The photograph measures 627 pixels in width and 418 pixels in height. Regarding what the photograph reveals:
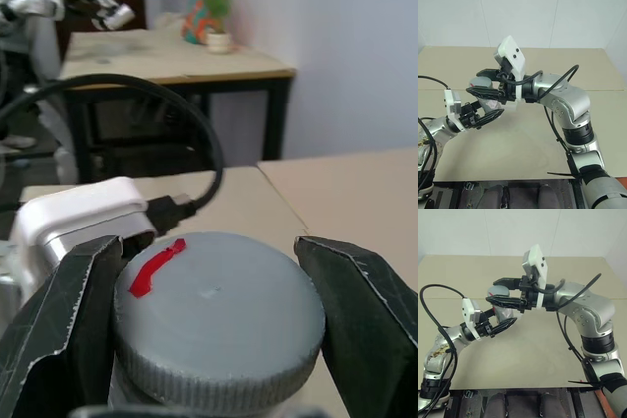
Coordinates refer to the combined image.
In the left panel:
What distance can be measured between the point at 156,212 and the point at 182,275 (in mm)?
68

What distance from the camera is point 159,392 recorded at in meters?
0.071

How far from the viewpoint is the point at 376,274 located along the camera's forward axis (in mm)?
73

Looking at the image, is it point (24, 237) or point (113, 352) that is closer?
point (113, 352)

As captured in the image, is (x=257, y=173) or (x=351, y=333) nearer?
(x=351, y=333)

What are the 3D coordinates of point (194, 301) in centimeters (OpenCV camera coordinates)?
(-0.3, 2.0, 8.2)

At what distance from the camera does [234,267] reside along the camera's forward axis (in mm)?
93

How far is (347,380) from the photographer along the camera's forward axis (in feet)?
0.252

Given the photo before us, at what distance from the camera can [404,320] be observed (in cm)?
6.4

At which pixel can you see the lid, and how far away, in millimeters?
[215, 316], 79 millimeters

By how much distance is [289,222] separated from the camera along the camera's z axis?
524 mm

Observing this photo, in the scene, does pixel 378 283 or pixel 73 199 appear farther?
pixel 73 199

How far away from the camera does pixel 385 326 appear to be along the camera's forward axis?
0.066 meters

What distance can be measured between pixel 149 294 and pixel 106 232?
2.08 inches

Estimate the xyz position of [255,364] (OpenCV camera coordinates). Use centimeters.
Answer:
(0.8, 2.8, 7.1)

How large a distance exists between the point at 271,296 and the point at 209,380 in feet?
0.082

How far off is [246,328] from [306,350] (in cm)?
1.2

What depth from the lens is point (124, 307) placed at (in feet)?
0.264
